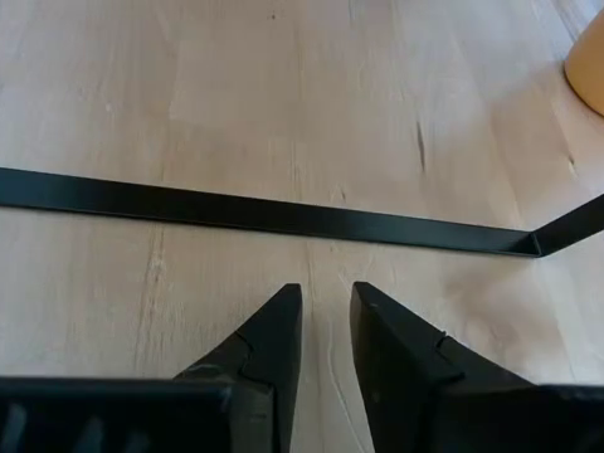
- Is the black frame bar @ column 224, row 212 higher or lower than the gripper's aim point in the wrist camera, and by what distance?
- Up by 0.018m
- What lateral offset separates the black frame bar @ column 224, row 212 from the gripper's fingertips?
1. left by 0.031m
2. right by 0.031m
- 1
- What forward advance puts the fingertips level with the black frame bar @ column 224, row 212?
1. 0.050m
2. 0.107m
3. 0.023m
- 3
